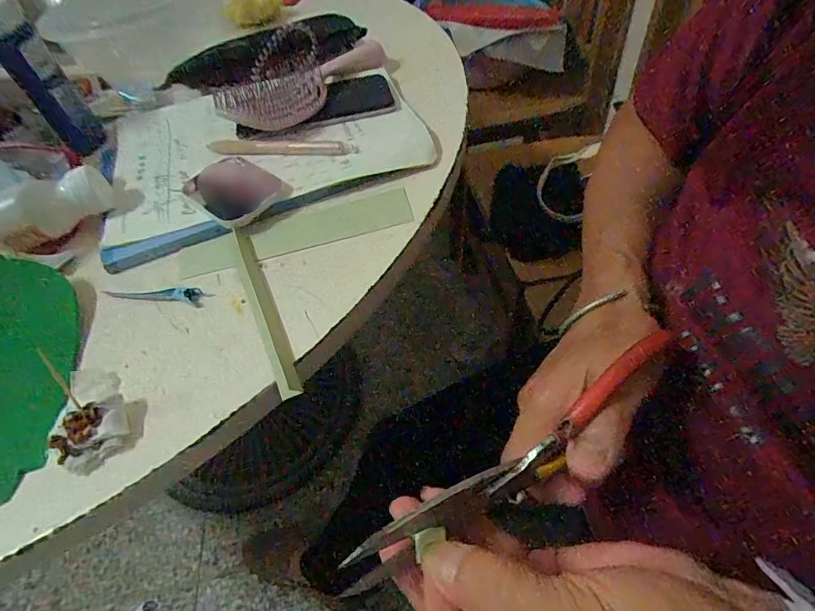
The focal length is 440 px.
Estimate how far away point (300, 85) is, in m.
0.448
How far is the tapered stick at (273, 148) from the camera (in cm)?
42.3
